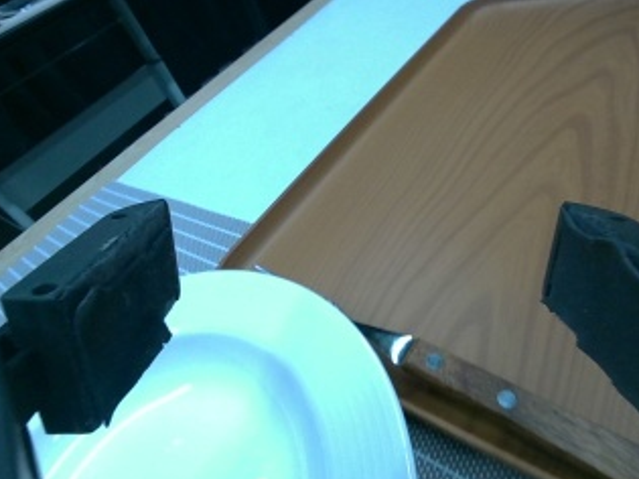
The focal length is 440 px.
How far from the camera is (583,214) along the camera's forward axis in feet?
0.280

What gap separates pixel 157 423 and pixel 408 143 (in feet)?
0.712

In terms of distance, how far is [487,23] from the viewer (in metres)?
0.378

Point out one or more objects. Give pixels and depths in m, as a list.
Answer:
- tray (530, 151): 0.243 m
- wooden handle (481, 388): 0.146 m
- plate (248, 402): 0.186 m

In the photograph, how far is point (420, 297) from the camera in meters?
0.201

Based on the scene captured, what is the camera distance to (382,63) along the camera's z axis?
0.404 metres

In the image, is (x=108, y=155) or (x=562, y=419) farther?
(x=108, y=155)

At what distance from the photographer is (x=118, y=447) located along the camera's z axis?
7.72 inches

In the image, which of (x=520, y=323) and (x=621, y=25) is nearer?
(x=520, y=323)

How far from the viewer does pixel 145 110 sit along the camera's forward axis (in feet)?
6.110

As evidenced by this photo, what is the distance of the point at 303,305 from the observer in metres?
0.183

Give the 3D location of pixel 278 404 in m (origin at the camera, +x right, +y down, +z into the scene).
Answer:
(-0.016, 0.066, 0.176)

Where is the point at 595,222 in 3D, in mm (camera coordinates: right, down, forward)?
(52, -3, 81)

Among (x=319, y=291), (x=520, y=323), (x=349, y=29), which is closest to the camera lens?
(x=520, y=323)

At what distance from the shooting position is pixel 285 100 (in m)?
0.421

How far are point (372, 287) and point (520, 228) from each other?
77mm

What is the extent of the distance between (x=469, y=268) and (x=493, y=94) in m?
0.154

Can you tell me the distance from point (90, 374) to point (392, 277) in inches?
6.38
